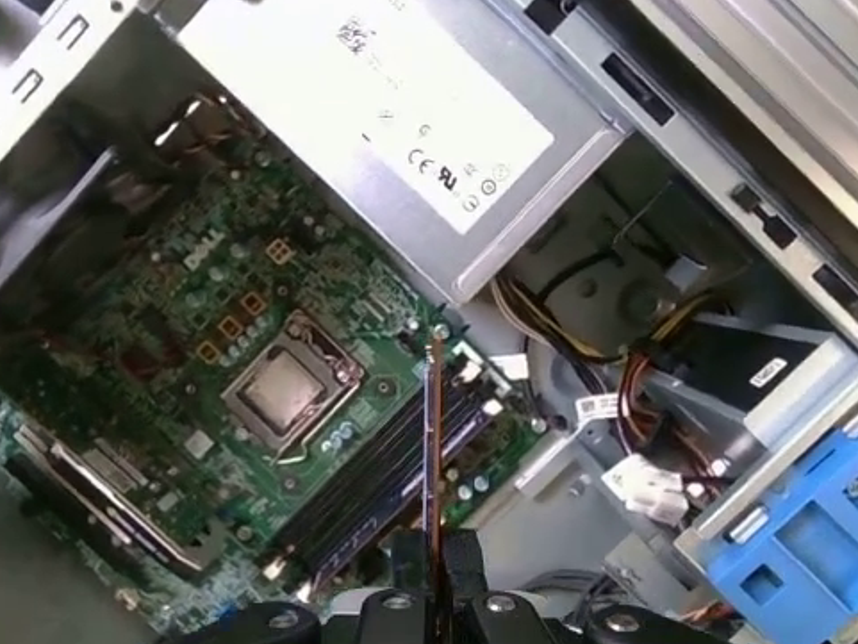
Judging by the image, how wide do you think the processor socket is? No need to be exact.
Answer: Probably around 7 cm.
